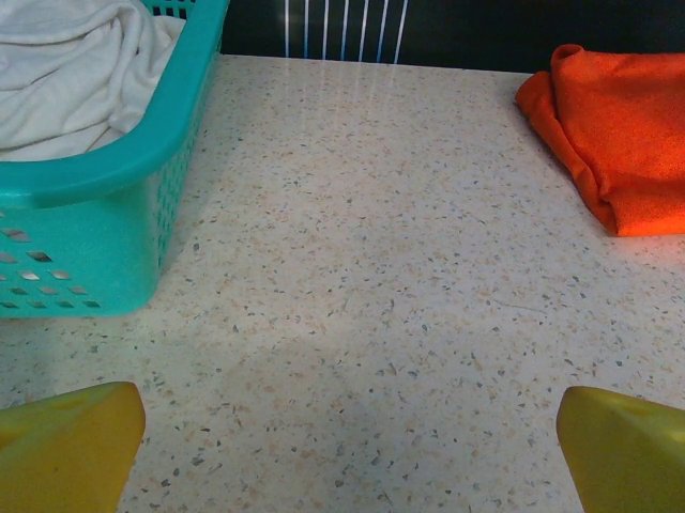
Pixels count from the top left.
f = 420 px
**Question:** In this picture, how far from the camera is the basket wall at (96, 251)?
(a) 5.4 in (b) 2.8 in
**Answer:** (a)

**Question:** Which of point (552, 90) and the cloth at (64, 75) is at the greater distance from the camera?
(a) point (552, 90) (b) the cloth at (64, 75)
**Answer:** (a)

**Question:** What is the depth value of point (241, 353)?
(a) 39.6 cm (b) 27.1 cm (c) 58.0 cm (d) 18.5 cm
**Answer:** (d)

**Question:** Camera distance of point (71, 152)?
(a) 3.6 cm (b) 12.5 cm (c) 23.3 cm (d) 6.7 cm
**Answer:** (c)

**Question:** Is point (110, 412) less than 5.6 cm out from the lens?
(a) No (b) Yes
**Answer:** (a)

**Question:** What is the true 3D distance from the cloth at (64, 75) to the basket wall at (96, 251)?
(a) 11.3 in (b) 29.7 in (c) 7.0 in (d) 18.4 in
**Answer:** (c)

